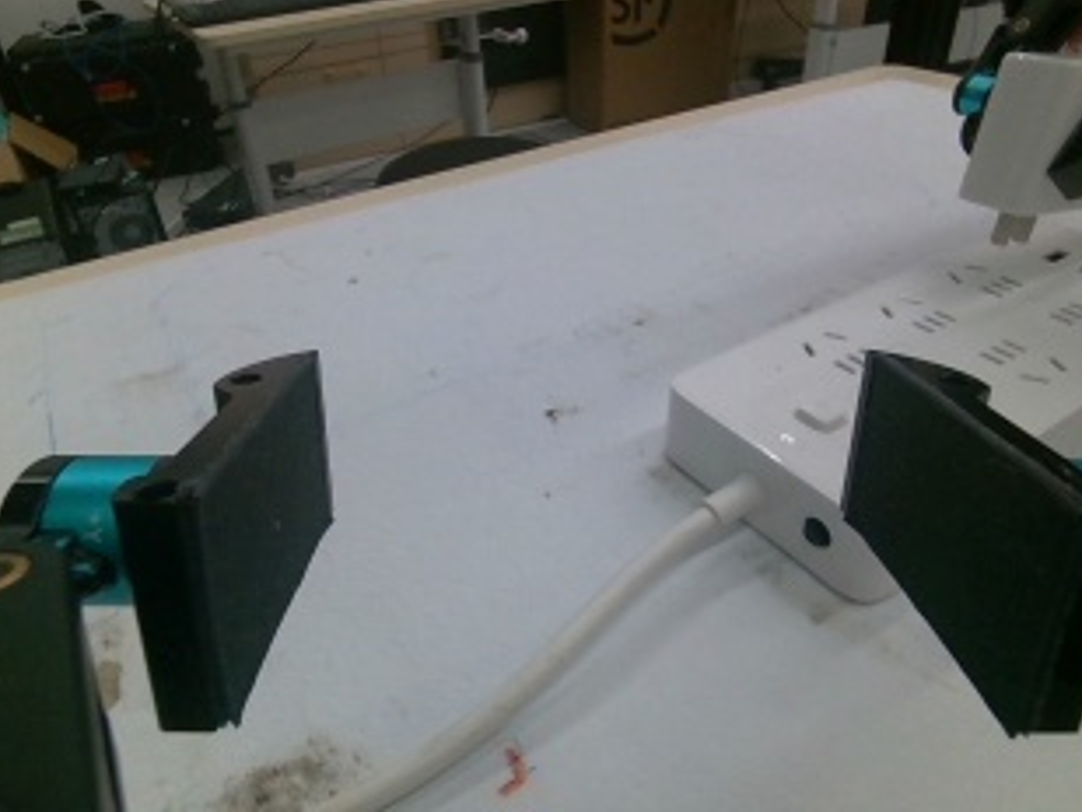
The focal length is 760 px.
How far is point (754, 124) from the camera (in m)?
0.56
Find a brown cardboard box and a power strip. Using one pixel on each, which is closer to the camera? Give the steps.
Brown cardboard box: pixel (649, 22), depth ≈ 254.2 cm
Power strip: pixel (1080, 323), depth ≈ 26.4 cm
Depths: 26.4 < 254.2
Closer: power strip
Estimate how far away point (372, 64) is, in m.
2.35
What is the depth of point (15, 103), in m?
2.37
